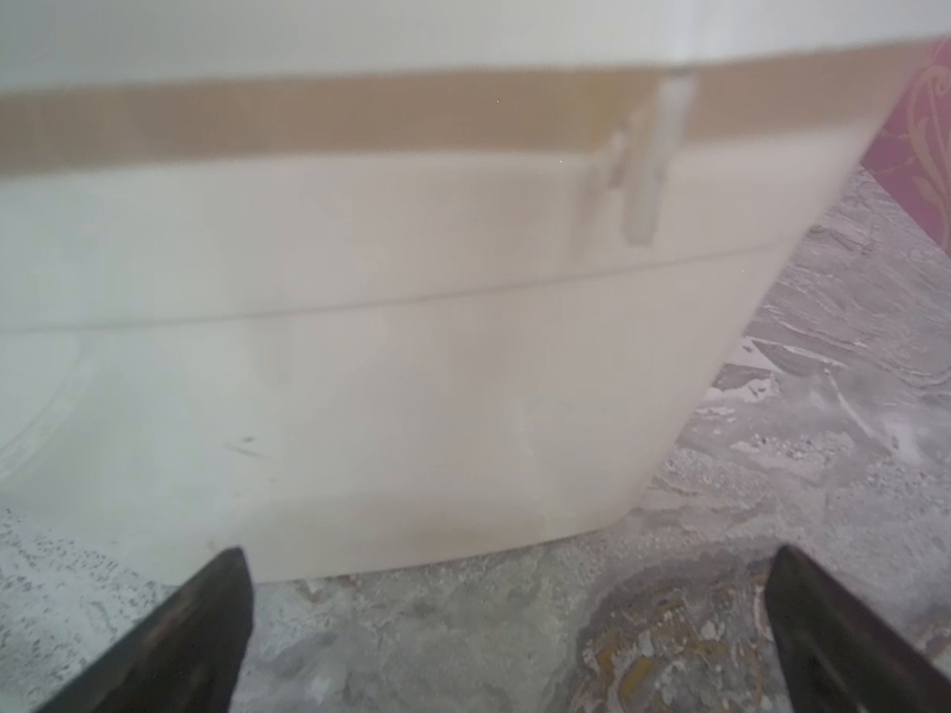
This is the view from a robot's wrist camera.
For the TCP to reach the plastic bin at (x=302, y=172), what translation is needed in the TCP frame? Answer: 0.021 meters left; 0.073 meters up; 0.009 meters back
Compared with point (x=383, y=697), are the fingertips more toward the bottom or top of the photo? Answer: top
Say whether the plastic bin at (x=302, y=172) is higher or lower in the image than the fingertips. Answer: higher
